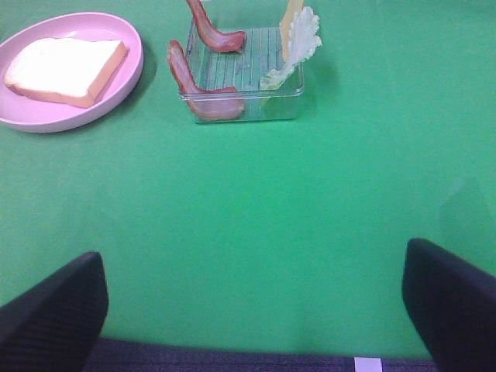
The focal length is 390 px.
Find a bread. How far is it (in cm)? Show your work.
Position in the image: (66, 70)
Endpoints: (7, 69), (112, 74)
Size in the image = sqrt((112 - 7)^2 + (74 - 69)^2) = 105 px
Actual size: about 13.1 cm
Depth = focal length * actual size / size in the image = 390 * 13.1 / 105 = 48.7 cm
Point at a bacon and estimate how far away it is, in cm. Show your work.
Position in the image: (219, 42)
Endpoints: (193, 16), (240, 49)
Size in the image = sqrt((240 - 193)^2 + (49 - 16)^2) = 57 px
Actual size: about 7.1 cm
Depth = focal length * actual size / size in the image = 390 * 7.1 / 57 = 48.6 cm
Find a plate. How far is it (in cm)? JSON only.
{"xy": [23, 114], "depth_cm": 46.5}
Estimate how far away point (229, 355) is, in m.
0.304
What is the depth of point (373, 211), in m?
0.361
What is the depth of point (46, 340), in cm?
8.8
